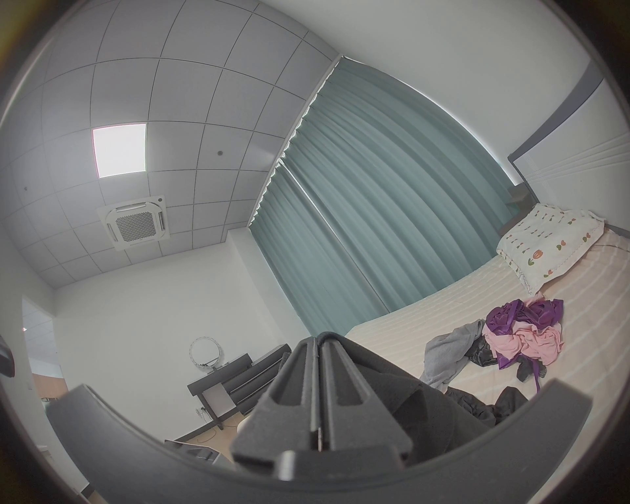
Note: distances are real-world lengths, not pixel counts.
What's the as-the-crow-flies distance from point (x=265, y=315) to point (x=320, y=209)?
Around 2.04 meters.
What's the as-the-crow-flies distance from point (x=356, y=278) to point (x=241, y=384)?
Around 2.20 meters.
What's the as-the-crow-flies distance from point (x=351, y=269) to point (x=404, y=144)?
Around 1.46 meters.
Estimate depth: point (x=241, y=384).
Around 1.94 meters.
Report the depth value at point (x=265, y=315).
Around 2.84 meters.
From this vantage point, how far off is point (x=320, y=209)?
Around 2.12 meters.
